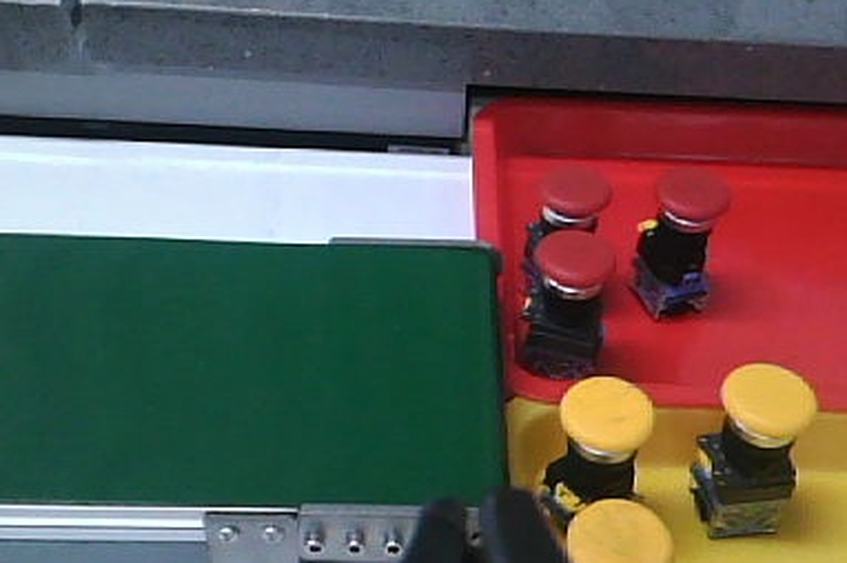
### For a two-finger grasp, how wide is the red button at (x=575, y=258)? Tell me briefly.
About 3.6 centimeters.

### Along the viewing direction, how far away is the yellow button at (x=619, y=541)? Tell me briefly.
I'd say 38.2 centimeters.

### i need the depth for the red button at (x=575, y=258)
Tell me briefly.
I'd estimate 49.5 centimeters.

